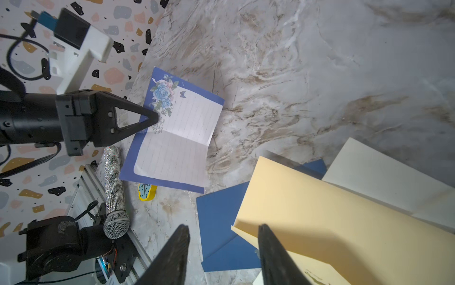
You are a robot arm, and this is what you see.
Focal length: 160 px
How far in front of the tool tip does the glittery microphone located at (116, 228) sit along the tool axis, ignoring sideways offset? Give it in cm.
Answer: 16.9 centimeters
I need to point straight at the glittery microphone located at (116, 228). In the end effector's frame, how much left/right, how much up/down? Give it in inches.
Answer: Left by 9.4 inches; down by 8.9 inches
